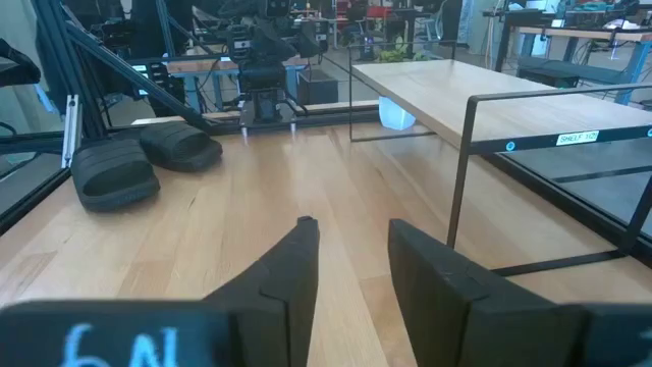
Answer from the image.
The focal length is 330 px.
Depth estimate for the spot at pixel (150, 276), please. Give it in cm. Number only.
35.2
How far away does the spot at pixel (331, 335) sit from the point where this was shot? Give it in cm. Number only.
28.0
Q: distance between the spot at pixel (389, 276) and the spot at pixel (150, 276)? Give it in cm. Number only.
25.5
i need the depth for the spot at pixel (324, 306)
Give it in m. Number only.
0.309
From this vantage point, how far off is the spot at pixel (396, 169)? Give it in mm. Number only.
553
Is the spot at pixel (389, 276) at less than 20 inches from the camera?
Yes.
